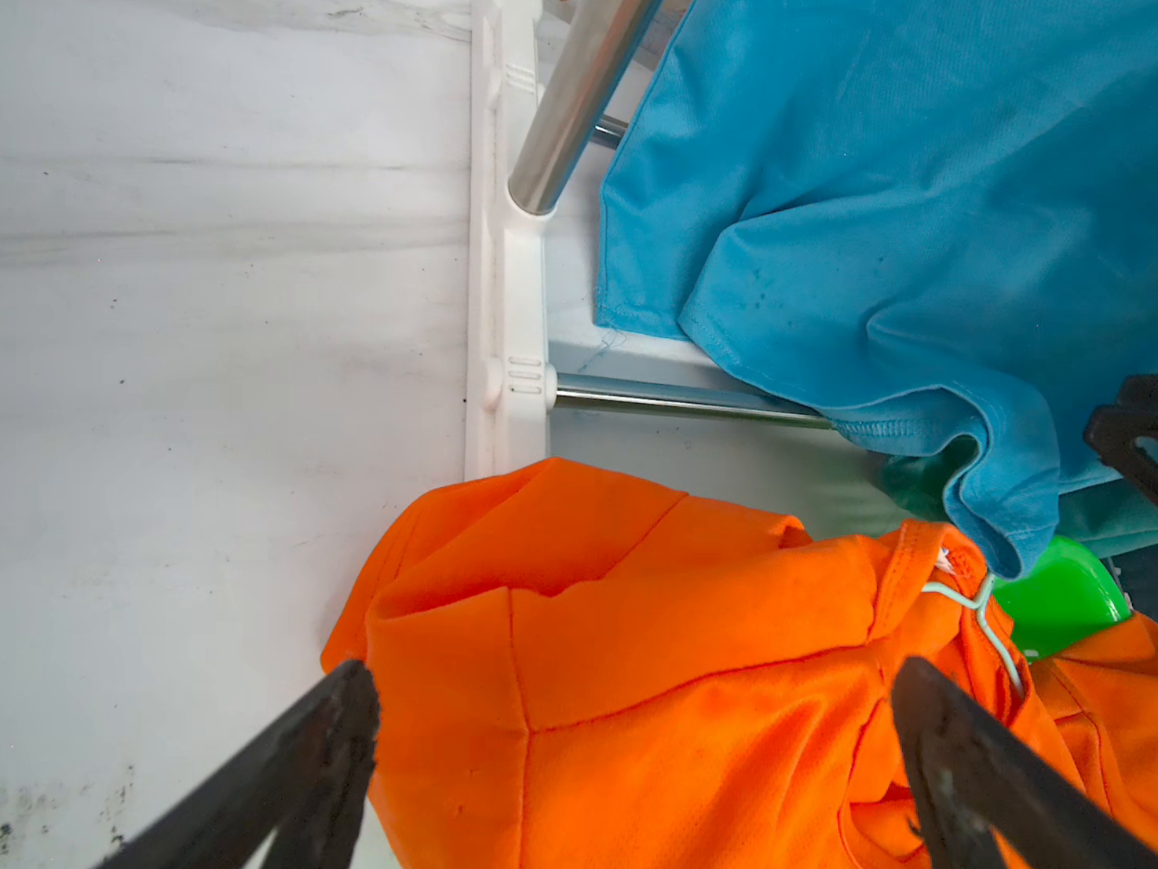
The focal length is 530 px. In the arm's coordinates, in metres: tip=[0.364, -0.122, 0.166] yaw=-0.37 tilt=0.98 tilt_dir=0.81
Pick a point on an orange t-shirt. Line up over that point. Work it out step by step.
Orange t-shirt: at (637, 660)
Spot straight below the gripper: (558, 678)
Gap right in the picture ≈ 0.020 m
Gap up in the picture ≈ 0.003 m
Picture right, in the arm's axes = (cos(yaw), sin(yaw)) = (cos(-0.37), sin(-0.37)) = (0.932, -0.362)
Picture up, in the arm's axes = (-sin(yaw), cos(yaw)) = (0.362, 0.932)
Move = gap right × picture right + gap up × picture up = 0.020 × (0.932, -0.362) + 0.003 × (0.362, 0.932) = (0.020, -0.004) m
New position = tip + move = (0.364, -0.122) + (0.020, -0.004) = (0.384, -0.126) m
Length of the move = √(0.020² + (-0.004)²) = 0.02040 m
Lined up to begin with (within 0.02 m)? 0.02040 ≥ 0.02, so no
